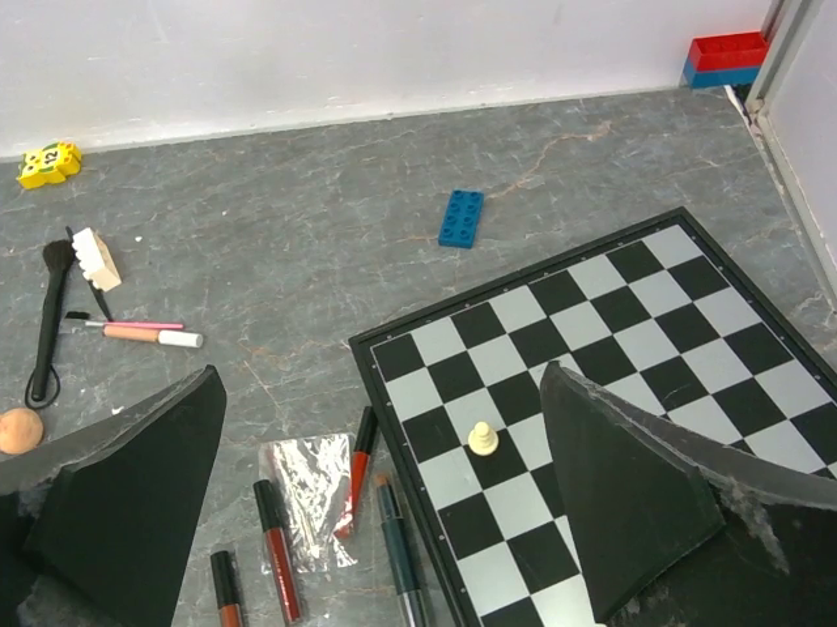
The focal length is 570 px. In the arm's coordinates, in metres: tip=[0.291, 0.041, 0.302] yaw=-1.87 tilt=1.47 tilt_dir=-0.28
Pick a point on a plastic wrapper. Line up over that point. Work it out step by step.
Plastic wrapper: at (306, 464)
Spot straight below the gripper: (453, 561)
Error right in the picture ≈ -0.105 m
Error up in the picture ≈ 0.070 m
Picture right, in the arm's axes = (cos(yaw), sin(yaw)) = (cos(-1.87), sin(-1.87)) = (-0.295, -0.956)
Picture up, in the arm's axes = (-sin(yaw), cos(yaw)) = (0.956, -0.295)
Move = error right × picture right + error up × picture up = -0.105 × (-0.295, -0.956) + 0.070 × (0.956, -0.295) = (0.098, 0.080) m
New position = tip + move = (0.291, 0.041) + (0.098, 0.080) = (0.389, 0.121) m
Distance to move = √(0.098² + 0.080²) = 0.127 m
Lined up already (within 0.02 m)? 0.127 ≥ 0.02, so no
